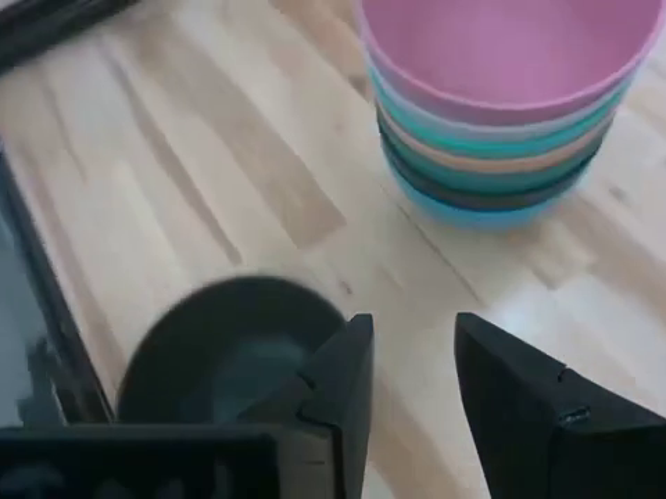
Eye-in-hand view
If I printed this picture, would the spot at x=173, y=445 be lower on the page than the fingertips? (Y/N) Y.
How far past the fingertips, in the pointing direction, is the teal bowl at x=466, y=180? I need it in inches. 6.6 inches ahead.
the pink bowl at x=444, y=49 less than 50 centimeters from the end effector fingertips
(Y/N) Y
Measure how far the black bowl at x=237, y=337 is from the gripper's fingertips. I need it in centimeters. That's about 23.7 centimeters.
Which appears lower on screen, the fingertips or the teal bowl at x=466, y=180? In the shot, the fingertips appear lower than the teal bowl at x=466, y=180.
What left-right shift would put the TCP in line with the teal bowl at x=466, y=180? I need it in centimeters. That's 4.6 centimeters to the right.
